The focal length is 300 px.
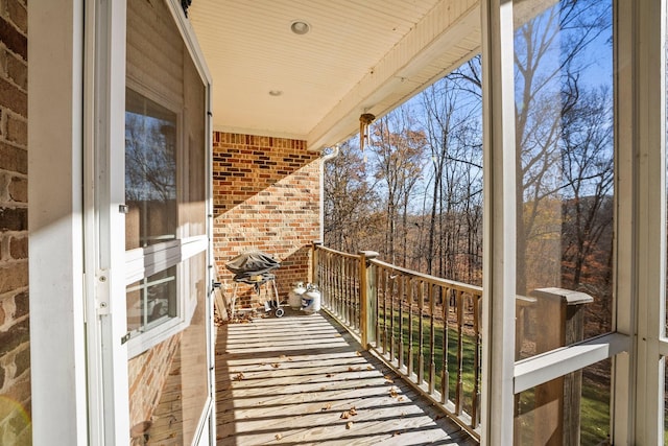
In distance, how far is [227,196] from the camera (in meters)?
4.62

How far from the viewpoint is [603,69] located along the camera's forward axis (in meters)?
1.40

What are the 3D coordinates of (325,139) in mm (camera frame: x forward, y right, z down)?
(4555, -136, -1277)

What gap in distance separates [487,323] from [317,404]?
1774mm

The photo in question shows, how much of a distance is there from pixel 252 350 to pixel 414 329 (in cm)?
344

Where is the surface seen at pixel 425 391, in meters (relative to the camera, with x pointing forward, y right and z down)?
(2.45, 0.75, 1.38)

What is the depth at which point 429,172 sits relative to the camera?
8000 millimetres

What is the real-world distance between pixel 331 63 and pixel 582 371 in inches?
111

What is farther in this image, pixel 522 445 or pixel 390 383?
pixel 390 383

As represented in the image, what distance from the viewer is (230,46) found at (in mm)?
2479

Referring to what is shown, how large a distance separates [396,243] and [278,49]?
6969mm

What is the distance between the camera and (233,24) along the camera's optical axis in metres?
2.20

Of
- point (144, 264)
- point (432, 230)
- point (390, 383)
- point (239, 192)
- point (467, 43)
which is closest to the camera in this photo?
point (144, 264)

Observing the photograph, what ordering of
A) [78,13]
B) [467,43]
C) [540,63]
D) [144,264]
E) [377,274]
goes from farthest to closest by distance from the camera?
[377,274]
[467,43]
[540,63]
[144,264]
[78,13]

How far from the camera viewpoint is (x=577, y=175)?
136 cm

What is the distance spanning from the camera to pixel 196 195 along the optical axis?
172 centimetres

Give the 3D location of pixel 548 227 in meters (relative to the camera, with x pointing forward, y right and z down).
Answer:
(1.28, 0.93, 0.02)

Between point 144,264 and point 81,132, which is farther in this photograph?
point 144,264

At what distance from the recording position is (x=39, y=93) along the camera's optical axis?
26.7 inches

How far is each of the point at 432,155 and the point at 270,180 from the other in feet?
16.0

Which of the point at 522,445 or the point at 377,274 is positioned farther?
the point at 377,274

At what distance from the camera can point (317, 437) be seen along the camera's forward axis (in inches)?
80.7

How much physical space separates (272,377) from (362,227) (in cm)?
686
